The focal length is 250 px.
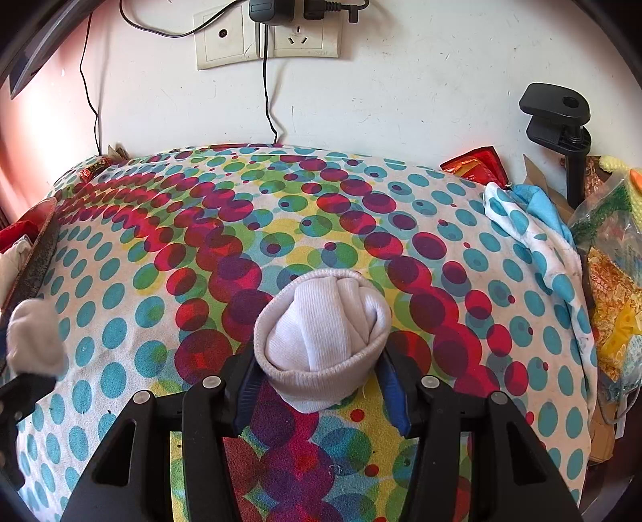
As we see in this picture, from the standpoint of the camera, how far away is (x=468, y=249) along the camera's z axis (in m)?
0.17

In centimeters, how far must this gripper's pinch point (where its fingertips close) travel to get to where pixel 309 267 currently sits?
5.0

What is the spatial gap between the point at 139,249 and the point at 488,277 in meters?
0.28

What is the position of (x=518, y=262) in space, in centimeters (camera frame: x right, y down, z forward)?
(17.6, -1.0, 16.6)

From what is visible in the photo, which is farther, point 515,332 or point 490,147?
point 490,147

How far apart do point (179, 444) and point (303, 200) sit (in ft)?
0.65

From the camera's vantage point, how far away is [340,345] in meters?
0.08

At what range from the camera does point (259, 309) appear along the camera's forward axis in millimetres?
138

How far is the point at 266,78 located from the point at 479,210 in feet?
0.89

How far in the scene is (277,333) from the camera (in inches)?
3.72

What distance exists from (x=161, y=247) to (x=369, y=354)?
177 millimetres

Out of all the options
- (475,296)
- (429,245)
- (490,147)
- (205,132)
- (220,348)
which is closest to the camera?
(220,348)

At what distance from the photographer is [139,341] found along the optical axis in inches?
4.70

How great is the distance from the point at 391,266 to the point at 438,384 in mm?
97

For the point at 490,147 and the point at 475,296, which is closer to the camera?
the point at 475,296

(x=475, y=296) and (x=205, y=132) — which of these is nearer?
(x=475, y=296)

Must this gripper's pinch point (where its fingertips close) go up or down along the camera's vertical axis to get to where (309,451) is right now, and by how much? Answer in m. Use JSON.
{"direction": "down", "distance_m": 0.045}

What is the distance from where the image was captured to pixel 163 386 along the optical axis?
10.4 centimetres

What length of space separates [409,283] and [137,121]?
0.43 meters

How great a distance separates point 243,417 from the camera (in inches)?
2.81

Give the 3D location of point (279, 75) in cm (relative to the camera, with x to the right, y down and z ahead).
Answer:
(-4.4, -21.7, 20.5)

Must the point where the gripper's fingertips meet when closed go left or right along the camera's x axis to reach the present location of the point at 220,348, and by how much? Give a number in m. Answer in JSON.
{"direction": "left", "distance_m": 0.055}

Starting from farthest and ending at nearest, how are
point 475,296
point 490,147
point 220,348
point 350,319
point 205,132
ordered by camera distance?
point 205,132
point 490,147
point 475,296
point 220,348
point 350,319

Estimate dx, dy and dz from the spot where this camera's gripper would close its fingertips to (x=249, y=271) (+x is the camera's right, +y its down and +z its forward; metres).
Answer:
(-0.047, -0.038, 0.026)

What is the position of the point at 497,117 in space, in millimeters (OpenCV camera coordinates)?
(201, -176, 183)

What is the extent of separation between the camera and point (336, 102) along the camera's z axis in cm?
22.4

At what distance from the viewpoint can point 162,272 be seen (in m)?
0.15
